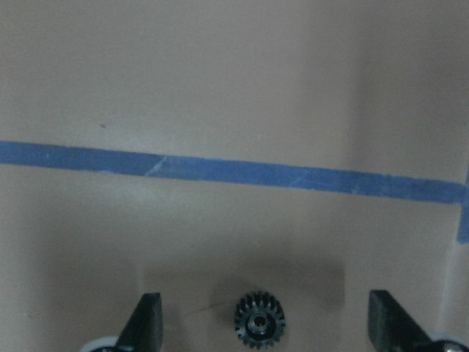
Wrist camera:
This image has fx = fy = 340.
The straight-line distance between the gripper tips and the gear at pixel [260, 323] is 12 millimeters.
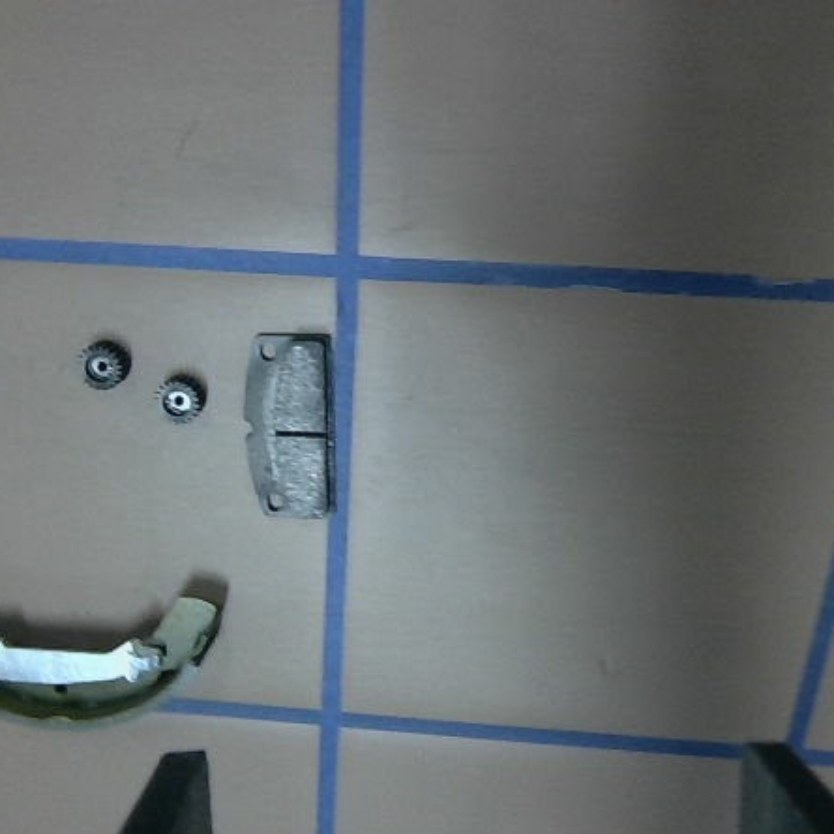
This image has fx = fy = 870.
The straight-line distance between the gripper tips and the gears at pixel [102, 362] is 301 millimeters.
